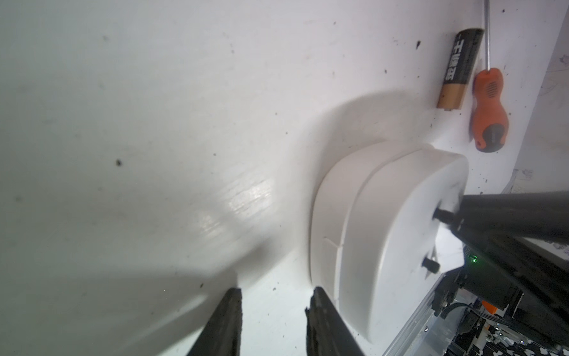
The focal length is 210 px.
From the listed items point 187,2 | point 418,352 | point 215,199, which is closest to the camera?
point 187,2

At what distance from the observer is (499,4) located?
18.4 cm

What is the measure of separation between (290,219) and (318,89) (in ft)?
0.179

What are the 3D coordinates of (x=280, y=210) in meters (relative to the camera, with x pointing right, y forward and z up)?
(-0.002, 0.095, -0.013)

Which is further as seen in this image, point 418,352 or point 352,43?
point 418,352

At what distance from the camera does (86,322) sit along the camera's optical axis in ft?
0.205

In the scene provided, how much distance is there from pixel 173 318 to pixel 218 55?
0.088 metres

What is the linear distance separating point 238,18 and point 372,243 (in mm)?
87

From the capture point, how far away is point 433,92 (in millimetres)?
154

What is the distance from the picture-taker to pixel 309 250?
119 millimetres

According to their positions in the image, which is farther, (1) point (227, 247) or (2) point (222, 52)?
(1) point (227, 247)

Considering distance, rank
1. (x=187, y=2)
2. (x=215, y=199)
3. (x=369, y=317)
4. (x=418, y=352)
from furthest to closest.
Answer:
(x=418, y=352), (x=369, y=317), (x=215, y=199), (x=187, y=2)

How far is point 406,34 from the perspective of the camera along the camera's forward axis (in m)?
0.113

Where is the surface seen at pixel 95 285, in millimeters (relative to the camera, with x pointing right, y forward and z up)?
(-55, 61, -29)

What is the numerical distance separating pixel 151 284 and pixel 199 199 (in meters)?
0.031

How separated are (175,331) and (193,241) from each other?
3.7 cm

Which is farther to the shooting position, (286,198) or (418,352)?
(418,352)

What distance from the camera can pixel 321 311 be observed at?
78mm

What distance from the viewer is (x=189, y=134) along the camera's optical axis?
0.206 feet

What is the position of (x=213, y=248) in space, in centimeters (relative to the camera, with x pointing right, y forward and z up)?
(-2.7, 8.1, -2.5)

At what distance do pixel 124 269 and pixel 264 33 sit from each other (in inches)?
3.20

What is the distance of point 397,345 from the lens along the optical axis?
302mm

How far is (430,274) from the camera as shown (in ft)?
0.471
